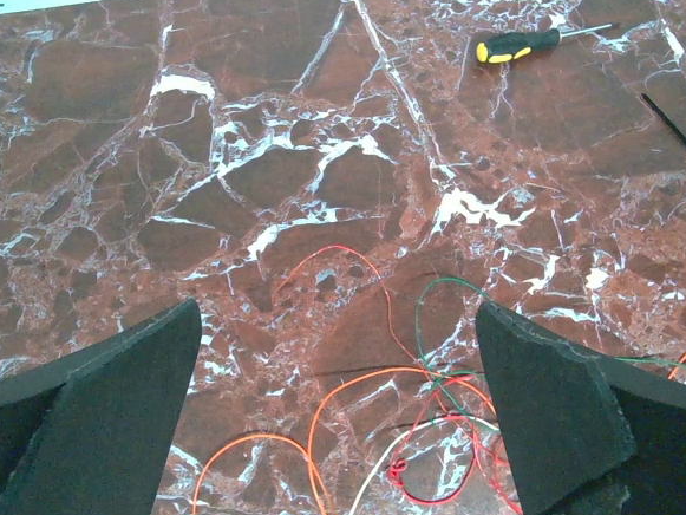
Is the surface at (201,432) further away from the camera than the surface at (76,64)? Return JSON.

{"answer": false}

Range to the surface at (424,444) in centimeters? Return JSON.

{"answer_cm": 35.6}

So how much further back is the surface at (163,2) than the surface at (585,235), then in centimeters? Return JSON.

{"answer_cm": 6.9}

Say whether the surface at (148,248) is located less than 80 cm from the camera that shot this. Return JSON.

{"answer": true}

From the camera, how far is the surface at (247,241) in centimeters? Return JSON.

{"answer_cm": 40.1}

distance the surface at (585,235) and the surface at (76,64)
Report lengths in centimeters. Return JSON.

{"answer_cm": 51.0}

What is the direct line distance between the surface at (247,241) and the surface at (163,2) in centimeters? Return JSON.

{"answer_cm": 28.1}

